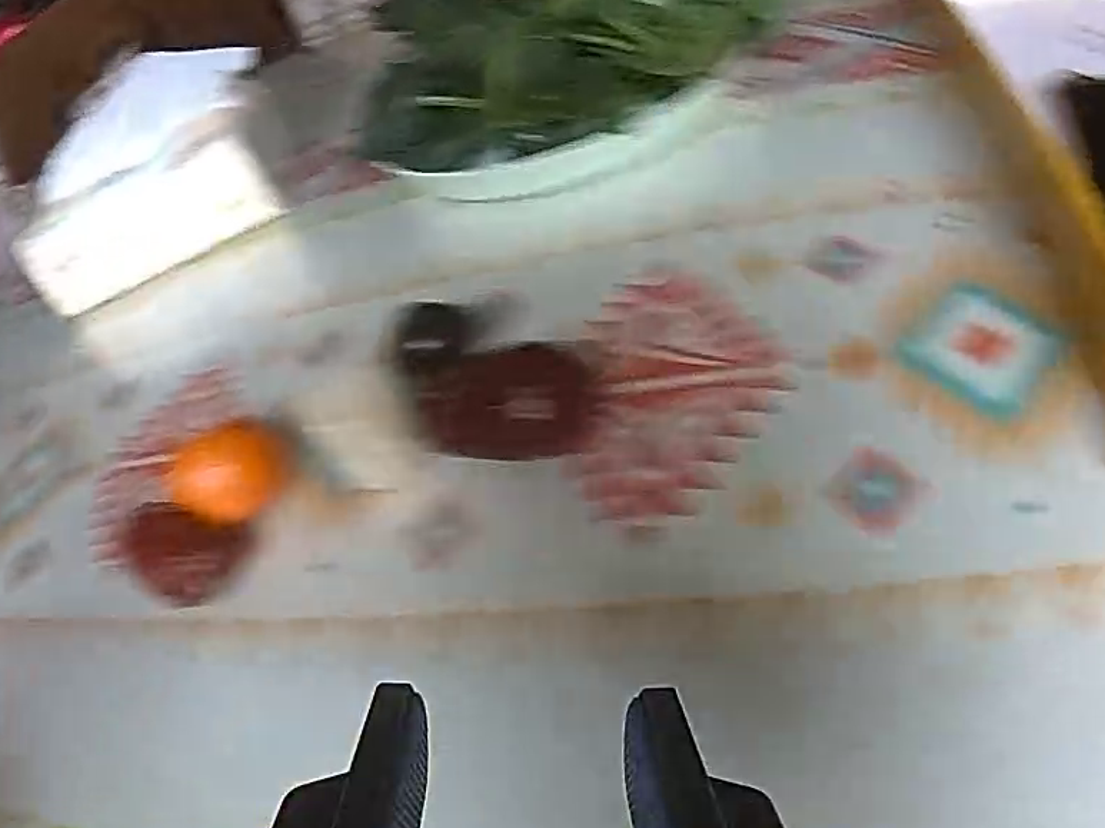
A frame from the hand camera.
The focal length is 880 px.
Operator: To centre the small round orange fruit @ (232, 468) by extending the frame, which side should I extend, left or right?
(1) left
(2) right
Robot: (1)
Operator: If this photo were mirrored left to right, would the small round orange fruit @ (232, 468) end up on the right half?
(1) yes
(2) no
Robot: (1)
